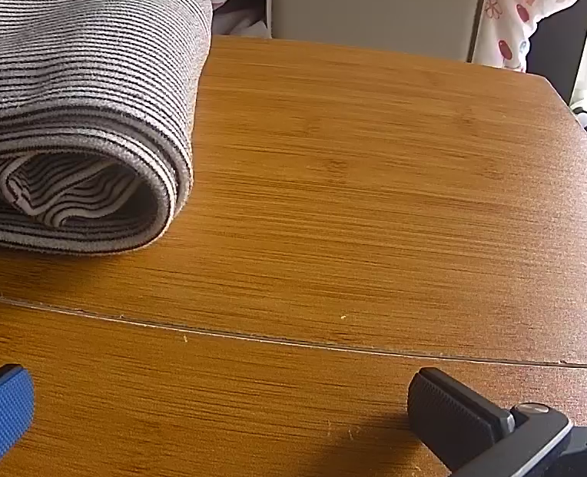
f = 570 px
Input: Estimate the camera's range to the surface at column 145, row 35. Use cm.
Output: 20.7 centimeters
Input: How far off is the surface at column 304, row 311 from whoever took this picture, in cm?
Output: 18.5 centimeters
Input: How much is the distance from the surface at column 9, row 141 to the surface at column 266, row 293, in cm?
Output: 9.8 centimeters
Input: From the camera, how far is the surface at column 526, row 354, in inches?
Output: 7.0 inches
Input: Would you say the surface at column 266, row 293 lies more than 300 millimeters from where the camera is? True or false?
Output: false
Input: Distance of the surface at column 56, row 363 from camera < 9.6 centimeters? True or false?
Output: false
